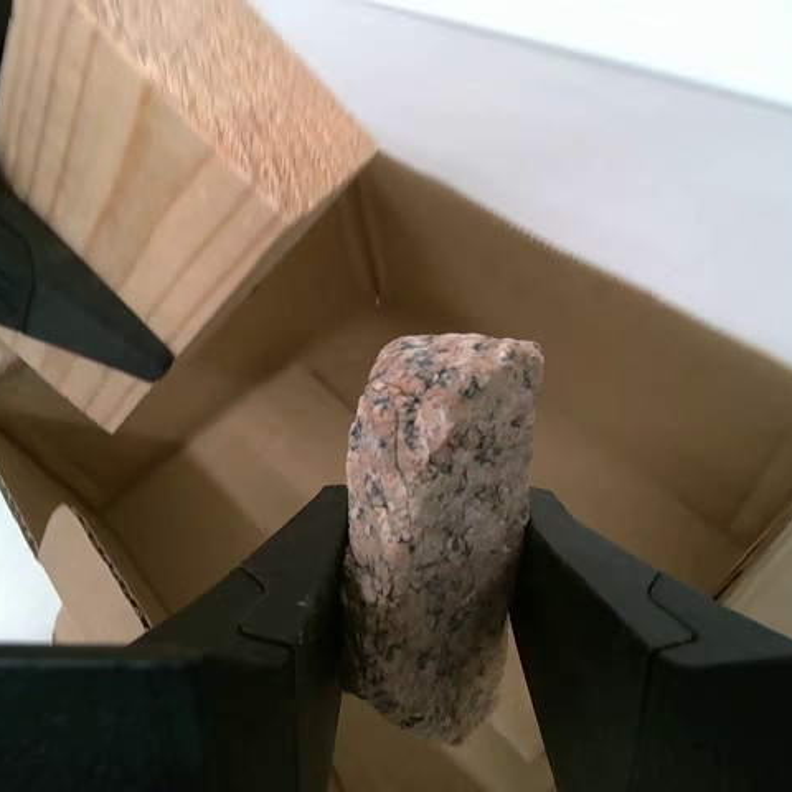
The true width of the rock is 2.4 cm.
The overall length of the rock works out to 5.7 cm.
In this image, the depth of the rock is roughly 7.9 cm.
